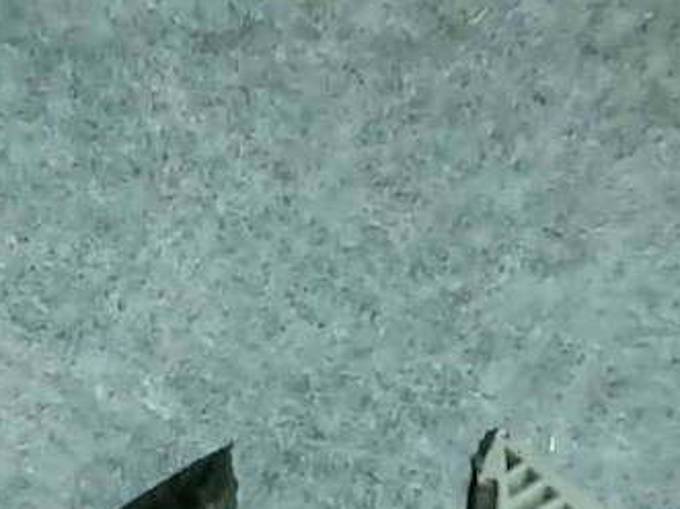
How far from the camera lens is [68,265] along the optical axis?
14.9cm

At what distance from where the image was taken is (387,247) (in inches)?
6.01

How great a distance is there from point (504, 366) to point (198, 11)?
2.98 inches

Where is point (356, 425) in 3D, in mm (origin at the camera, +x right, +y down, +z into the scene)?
(3, 29, 157)

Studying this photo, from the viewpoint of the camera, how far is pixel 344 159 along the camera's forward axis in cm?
15.0

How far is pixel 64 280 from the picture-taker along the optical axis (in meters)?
0.15

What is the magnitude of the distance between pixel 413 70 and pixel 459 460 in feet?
0.21

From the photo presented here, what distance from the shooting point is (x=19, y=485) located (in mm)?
155

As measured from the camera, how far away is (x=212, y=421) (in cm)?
15.5

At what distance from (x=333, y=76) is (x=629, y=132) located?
0.05 metres

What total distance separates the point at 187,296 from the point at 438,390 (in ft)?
0.15

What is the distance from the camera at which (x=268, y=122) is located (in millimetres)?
148

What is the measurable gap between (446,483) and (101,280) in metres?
0.07

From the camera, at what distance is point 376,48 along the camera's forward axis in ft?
0.48

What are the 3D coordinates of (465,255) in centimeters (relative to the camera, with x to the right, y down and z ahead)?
(2.0, 0.0, 15.4)

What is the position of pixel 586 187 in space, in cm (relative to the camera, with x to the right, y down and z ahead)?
(3.9, -1.0, 15.3)

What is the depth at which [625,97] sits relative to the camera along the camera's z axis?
0.15 metres

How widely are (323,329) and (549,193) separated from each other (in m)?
0.04
